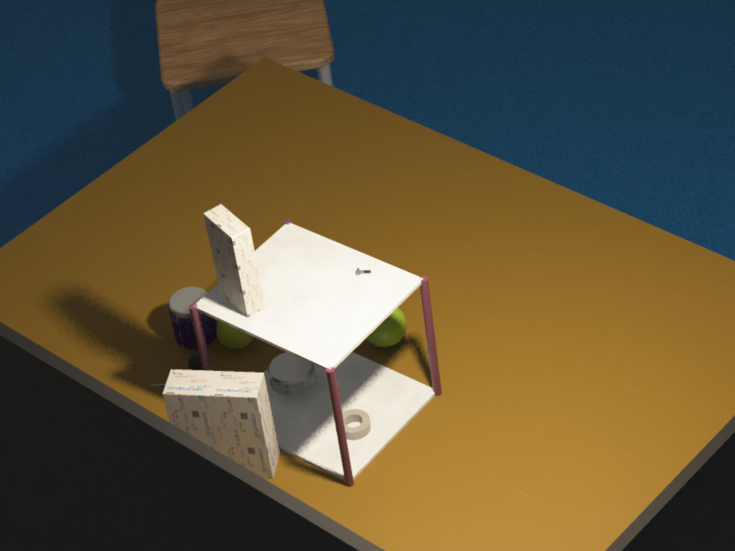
Which object has the greater depth, the can at column 290, row 374 or the point at column 197, row 99? Reply in plain English. Of the can at column 290, row 374 and the point at column 197, row 99, the one with the larger depth is the point at column 197, row 99.
Tell me: the point at column 388, row 415 or the point at column 147, row 486, which is nearer the camera? Reply in plain English. In this photo, of the point at column 388, row 415 and the point at column 147, row 486, the one closer to the camera is the point at column 147, row 486.
Estimate the true distance between the can at column 290, row 374 and the jar at column 184, row 321. Reply in plain English. As the crow flies, the can at column 290, row 374 to the jar at column 184, row 321 is 0.24 metres.
Distance of the jar at column 184, row 321 from the lens? Reply in plain English. From the viewpoint of this photo, the jar at column 184, row 321 is 3.70 metres away.
What distance separates the box at column 226, row 415 from the camera? Reply in plain English. The estimated depth of the box at column 226, row 415 from the camera is 3.39 metres.
Depth order question: does the point at column 409, row 187 come after the point at column 278, row 288 going away from the camera? True or false? True.
I want to know how far the point at column 401, row 546 is from the camera. Reply in plain English. The camera depth at the point at column 401, row 546 is 3.33 metres.
